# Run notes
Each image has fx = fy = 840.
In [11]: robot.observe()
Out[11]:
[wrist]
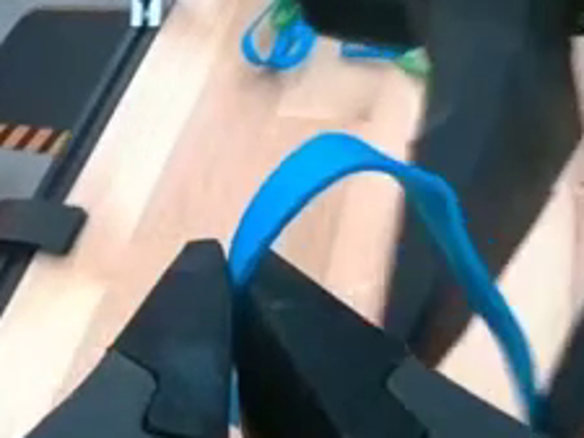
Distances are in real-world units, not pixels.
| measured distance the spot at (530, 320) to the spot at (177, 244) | 14 centimeters. |
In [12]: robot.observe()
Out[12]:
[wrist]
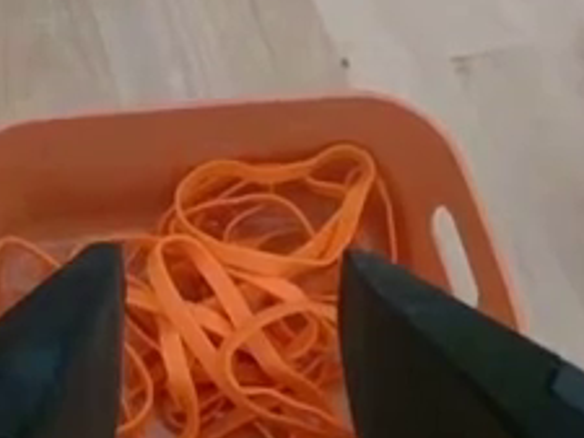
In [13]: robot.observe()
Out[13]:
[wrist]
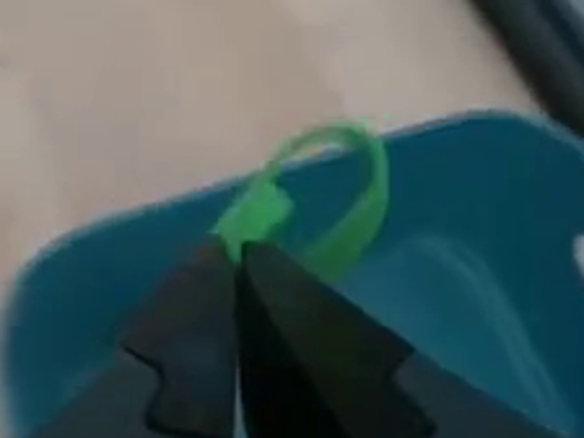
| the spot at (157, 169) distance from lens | 26 centimeters. |
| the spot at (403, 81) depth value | 29 centimeters. |
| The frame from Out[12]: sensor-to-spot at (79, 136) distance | 24 centimeters. |
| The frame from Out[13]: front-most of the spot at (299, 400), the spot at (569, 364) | The spot at (299, 400). |
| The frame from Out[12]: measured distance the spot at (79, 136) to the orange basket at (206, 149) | 4 centimeters. |
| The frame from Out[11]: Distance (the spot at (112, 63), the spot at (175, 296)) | 40 centimeters. |
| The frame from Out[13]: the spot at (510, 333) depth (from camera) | 25 centimeters. |
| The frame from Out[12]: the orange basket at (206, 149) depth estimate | 27 centimeters. |
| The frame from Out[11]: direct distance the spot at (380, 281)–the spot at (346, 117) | 9 centimeters. |
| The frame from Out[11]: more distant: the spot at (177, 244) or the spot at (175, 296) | The spot at (177, 244). |
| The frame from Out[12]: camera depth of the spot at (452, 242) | 28 centimeters. |
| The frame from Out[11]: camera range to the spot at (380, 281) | 34 centimeters. |
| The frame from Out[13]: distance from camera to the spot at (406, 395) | 7 centimeters. |
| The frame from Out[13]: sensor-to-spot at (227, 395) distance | 7 centimeters. |
